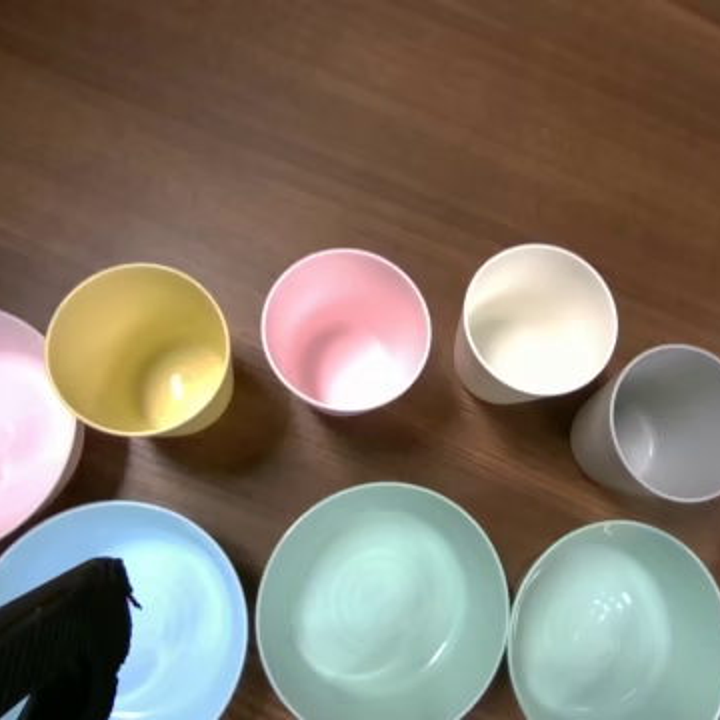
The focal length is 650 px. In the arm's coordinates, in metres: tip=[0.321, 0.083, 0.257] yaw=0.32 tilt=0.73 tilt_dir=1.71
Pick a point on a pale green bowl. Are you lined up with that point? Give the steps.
Pale green bowl: at (385, 601)
Going straight down, the gripper lands at: (364, 550)
Gap right in the picture ≈ 0.012 m
Gap up in the picture ≈ -0.026 m
Picture right, in the arm's axes = (cos(yaw), sin(yaw)) = (cos(0.32), sin(0.32)) = (0.949, 0.315)
Picture up, in the arm's axes = (-sin(yaw), cos(yaw)) = (-0.315, 0.949)
Move = gap right · picture right + gap up · picture up = 0.012 · (0.949, 0.315) + (-0.026) · (-0.315, 0.949) = (0.020, -0.021) m
Target = tip + move = (0.321, 0.083) + (0.020, -0.021) = (0.341, 0.062) m
Length of the move = √(0.020² + (-0.021)²) = 0.029 m
Lined up (within 0.02 m)? 0.029 ≥ 0.02, so no
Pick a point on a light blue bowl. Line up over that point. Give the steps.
Light blue bowl: at (179, 673)
Going straight down, the gripper lands at: (364, 550)
Gap right in the picture ≈ -0.090 m
Gap up in the picture ≈ -0.060 m
Picture right, in the arm's axes = (cos(yaw), sin(yaw)) = (cos(0.32), sin(0.32)) = (0.949, 0.315)
Picture up, in the arm's axes = (-sin(yaw), cos(yaw)) = (-0.315, 0.949)
Move = gap right · picture right + gap up · picture up = -0.090 · (0.949, 0.315) + (-0.060) · (-0.315, 0.949) = (-0.067, -0.085) m
Target = tip + move = (0.321, 0.083) + (-0.067, -0.085) = (0.254, -0.002) m
Length of the move = √((-0.067)² + (-0.085)²) = 0.108 m
Lined up before the move (within 0.02 m)? 0.108 ≥ 0.02, so no
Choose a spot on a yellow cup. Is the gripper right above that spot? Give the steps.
Yellow cup: at (139, 339)
Going straight down, the gripper lands at: (364, 550)
Gap right in the picture ≈ -0.122 m
Gap up in the picture ≈ 0.106 m
Picture right, in the arm's axes = (cos(yaw), sin(yaw)) = (cos(0.32), sin(0.32)) = (0.949, 0.315)
Picture up, in the arm's axes = (-sin(yaw), cos(yaw)) = (-0.315, 0.949)
Move = gap right · picture right + gap up · picture up = -0.122 · (0.949, 0.315) + 0.106 · (-0.315, 0.949) = (-0.149, 0.062) m
Target = tip + move = (0.321, 0.083) + (-0.149, 0.062) = (0.172, 0.145) m
Length of the move = √((-0.149)² + 0.062²) = 0.161 m
Lined up (within 0.02 m)? 0.161 ≥ 0.02, so no
